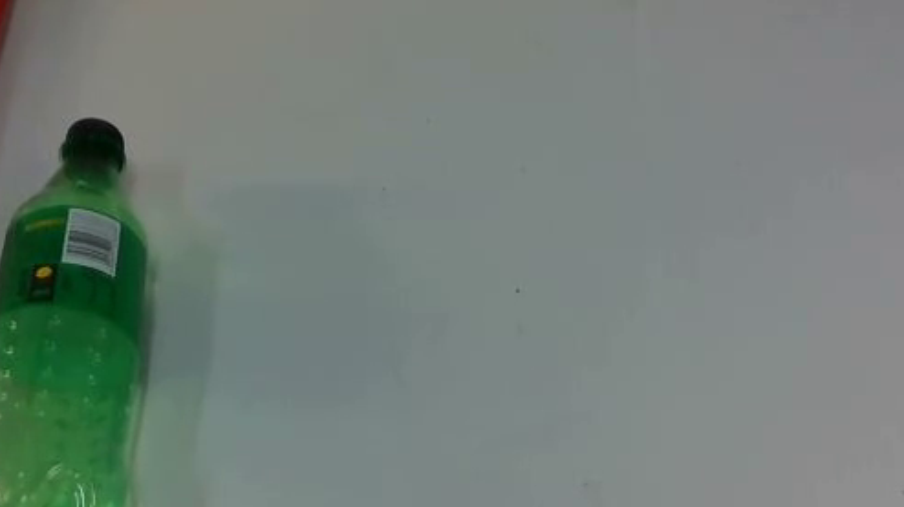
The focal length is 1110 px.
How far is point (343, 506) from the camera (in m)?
0.459
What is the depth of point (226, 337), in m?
0.522
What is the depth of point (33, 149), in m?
0.616
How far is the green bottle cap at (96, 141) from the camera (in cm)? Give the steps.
Actual size ≈ 2.7 cm
Endpoints: (66, 137), (122, 146)
Size in pixels = √((122 − 66)² + (146 − 137)²) = 57 px
Distance = focal length × actual size ÷ size in pixels = 1110 × 2.7 ÷ 57 = 52.6 cm
